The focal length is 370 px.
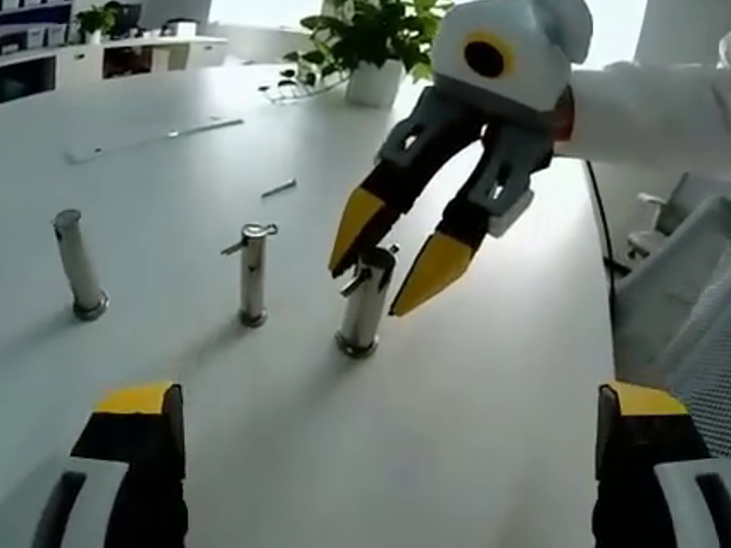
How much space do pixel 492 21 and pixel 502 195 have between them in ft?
0.295

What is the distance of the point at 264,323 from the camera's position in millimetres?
218

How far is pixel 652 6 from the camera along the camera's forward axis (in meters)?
1.283

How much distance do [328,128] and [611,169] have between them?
219.7 cm

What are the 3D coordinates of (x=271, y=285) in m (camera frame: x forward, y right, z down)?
(0.247, -0.065, 0.008)

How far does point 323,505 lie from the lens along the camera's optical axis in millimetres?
137

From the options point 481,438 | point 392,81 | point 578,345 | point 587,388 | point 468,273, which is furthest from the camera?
point 392,81

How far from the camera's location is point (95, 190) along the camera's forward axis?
0.945 feet

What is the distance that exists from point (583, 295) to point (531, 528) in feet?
0.812

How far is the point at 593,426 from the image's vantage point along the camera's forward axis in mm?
190

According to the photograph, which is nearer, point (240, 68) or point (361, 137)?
point (361, 137)

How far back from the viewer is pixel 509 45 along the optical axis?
14.0 centimetres

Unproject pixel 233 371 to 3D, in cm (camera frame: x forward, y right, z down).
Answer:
(18.5, -7.1, 5.4)

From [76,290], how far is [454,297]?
0.263 m

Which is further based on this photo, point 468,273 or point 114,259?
point 468,273

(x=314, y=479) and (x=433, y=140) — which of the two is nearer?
(x=314, y=479)

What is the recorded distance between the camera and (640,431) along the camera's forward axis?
66 millimetres

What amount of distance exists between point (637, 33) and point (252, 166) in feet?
8.384

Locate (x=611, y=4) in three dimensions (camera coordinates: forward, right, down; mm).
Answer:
(1471, 1588, -1694)

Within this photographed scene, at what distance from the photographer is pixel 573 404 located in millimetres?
204

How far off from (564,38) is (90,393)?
1.003 ft

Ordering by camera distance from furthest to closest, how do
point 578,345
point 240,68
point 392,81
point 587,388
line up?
point 240,68, point 392,81, point 578,345, point 587,388

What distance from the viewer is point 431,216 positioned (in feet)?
1.273
